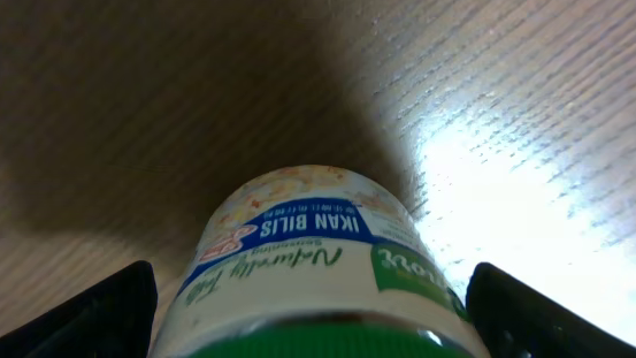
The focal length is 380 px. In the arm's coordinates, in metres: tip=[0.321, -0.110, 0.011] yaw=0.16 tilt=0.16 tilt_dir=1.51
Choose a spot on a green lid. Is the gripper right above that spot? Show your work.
Green lid: at (332, 340)
Going straight down, the gripper lands at: (303, 235)
Error right in the picture ≈ 0.003 m
Error up in the picture ≈ 0.019 m, ignoring height (the point only appears below the landing spot because of the viewpoint)
Picture right, in the arm's axes = (cos(yaw), sin(yaw)) = (cos(0.16), sin(0.16)) = (0.987, 0.159)
Picture up, in the arm's axes = (-sin(yaw), cos(yaw)) = (-0.159, 0.987)
Move = error right × picture right + error up × picture up = 0.003 × (0.987, 0.159) + 0.019 × (-0.159, 0.987) = (0.000, 0.019) m
New position = tip + move = (0.321, -0.110) + (0.000, 0.019) = (0.321, -0.091) m
Distance to move = √(0.000² + 0.019²) = 0.019 m
Lined up (within 0.02 m)? 0.019 < 0.02, so yes
